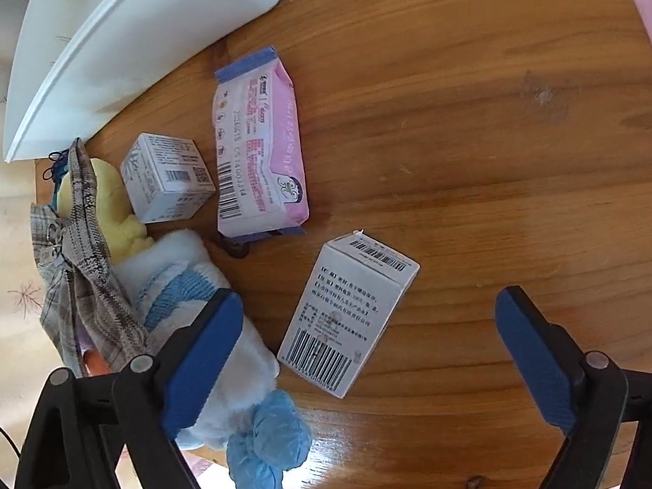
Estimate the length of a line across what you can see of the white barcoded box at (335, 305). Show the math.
Actual span ≈ 3.4 cm
Edges: (304, 288), (383, 333)
Span in pixels = sqrt((383 - 304)^2 + (333 - 288)^2) = 91 px
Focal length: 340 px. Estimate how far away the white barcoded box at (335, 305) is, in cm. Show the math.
Depth = focal length * actual span / span in pixels = 340 * 3.4 / 91 = 12.7 cm
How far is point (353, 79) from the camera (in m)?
0.153
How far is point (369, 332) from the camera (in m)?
0.118
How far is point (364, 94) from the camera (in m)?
0.151
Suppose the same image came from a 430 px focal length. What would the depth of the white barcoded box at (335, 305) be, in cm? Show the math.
Depth = focal length * actual span / span in pixels = 430 * 3.4 / 91 = 16.1 cm
